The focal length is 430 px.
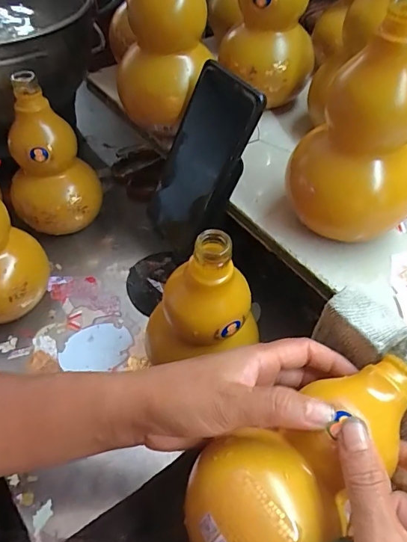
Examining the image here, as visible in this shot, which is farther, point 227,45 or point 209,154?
point 227,45

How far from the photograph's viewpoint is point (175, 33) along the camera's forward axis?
1.246 feet

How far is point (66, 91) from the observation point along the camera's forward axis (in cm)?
57.1

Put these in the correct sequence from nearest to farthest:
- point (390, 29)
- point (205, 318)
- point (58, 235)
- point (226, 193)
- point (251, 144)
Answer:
point (390, 29) < point (205, 318) < point (226, 193) < point (251, 144) < point (58, 235)

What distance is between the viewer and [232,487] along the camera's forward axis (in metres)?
0.23

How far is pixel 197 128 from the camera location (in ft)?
1.31

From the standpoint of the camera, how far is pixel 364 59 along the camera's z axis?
10.73 inches

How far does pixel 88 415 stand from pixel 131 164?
1.408 ft

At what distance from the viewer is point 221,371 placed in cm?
26.0

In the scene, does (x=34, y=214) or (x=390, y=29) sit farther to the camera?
(x=34, y=214)

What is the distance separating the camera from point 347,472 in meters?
0.21

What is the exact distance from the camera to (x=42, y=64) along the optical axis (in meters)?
0.48

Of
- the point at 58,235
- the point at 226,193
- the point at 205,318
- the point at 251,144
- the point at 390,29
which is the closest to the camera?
the point at 390,29

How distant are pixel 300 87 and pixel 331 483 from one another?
399mm

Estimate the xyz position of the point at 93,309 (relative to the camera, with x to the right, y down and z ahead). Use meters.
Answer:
(-0.117, 0.042, 0.456)

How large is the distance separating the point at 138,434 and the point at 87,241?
313 mm

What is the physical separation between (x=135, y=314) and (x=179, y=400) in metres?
0.22

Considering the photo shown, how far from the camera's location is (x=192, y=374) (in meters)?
0.26

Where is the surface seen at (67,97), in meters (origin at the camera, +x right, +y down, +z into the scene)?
(-0.183, -0.234, 0.586)

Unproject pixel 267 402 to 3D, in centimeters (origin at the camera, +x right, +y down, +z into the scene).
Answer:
(3.5, 7.3, 23.4)

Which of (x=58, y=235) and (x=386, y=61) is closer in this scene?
(x=386, y=61)

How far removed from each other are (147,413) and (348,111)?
0.782 feet

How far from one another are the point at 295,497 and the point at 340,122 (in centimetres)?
24.5
